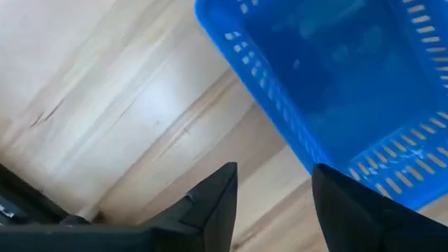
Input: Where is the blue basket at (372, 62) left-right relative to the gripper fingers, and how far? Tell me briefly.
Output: Maybe 2.8 inches to the right.
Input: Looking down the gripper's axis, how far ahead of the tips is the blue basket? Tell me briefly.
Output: 3.8 inches in the pointing direction.
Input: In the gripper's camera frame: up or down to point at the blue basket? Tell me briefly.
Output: Shift up.
